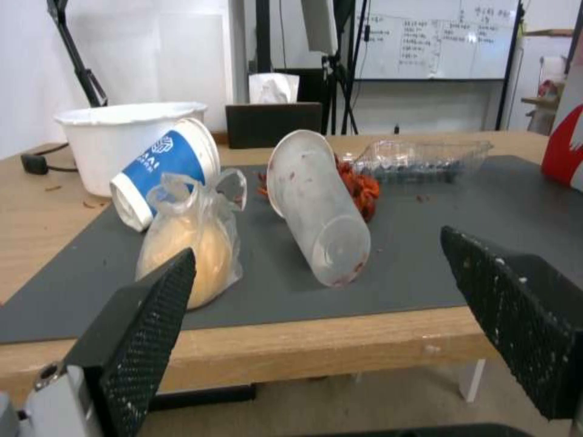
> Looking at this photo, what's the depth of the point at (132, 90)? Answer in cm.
75.4 cm
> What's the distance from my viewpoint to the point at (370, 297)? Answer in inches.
10.1 in
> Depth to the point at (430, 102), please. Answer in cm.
284.5 cm
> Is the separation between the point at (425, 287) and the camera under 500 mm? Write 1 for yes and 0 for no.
1
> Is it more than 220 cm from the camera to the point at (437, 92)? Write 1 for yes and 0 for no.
1
